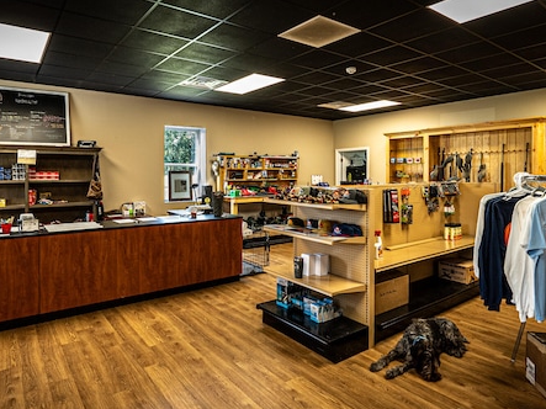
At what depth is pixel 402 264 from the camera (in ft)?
11.0

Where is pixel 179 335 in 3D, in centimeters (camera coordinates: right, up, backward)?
(-86, -119, -337)

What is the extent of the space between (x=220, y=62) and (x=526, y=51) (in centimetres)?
358

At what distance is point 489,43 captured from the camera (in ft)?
13.7

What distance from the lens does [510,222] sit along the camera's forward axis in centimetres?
282

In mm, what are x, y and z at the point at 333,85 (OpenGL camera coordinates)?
(949, 1895, -5995)

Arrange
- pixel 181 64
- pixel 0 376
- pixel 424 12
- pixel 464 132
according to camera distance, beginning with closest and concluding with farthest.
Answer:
pixel 0 376 < pixel 424 12 < pixel 181 64 < pixel 464 132

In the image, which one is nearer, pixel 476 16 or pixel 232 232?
pixel 476 16

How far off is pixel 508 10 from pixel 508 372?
297cm

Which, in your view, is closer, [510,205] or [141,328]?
[510,205]

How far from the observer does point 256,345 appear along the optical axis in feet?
10.5

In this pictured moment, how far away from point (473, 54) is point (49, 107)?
233 inches

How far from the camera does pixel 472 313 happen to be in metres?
4.01

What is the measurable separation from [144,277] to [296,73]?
3.37 meters

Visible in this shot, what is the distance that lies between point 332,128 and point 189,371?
26.1ft

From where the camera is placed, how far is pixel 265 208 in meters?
8.38

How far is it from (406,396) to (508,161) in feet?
19.3

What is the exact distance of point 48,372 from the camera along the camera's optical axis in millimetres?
2697

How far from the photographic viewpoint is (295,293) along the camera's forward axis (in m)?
3.56

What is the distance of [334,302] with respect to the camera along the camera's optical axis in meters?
3.43

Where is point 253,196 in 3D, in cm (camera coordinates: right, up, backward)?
(-42, 17, -760)

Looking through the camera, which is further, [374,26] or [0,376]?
[374,26]

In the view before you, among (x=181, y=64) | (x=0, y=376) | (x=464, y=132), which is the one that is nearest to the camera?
(x=0, y=376)
